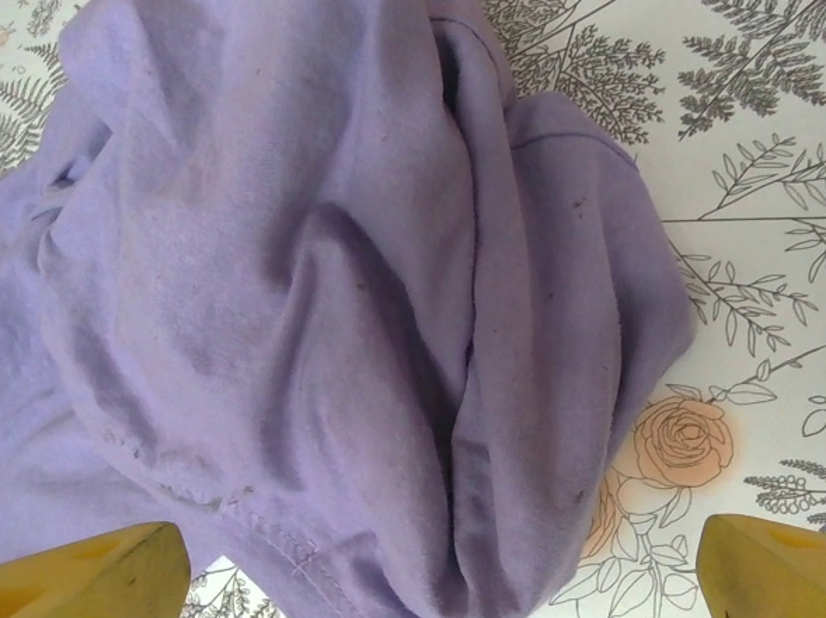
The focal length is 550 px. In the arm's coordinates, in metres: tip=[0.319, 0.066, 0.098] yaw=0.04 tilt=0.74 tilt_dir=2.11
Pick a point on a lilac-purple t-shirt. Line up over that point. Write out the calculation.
Lilac-purple t-shirt: pixel (306, 309)
Going straight down, the gripper lands at: (513, 513)
Error right in the picture ≈ -0.058 m
Error up in the picture ≈ 0.056 m
Picture right, in the arm's axes = (cos(yaw), sin(yaw)) = (cos(0.04), sin(0.04)) = (0.999, 0.040)
Picture up, in the arm's axes = (-sin(yaw), cos(yaw)) = (-0.040, 0.999)
Move = error right · picture right + error up · picture up = -0.058 · (0.999, 0.040) + 0.056 · (-0.040, 0.999) = (-0.060, 0.054) m
Goal = tip + move = (0.319, 0.066) + (-0.060, 0.054) = (0.259, 0.120) m
Length of the move = √((-0.060)² + 0.054²) = 0.081 m
Lined up already (within 0.02 m)? 0.081 ≥ 0.02, so no
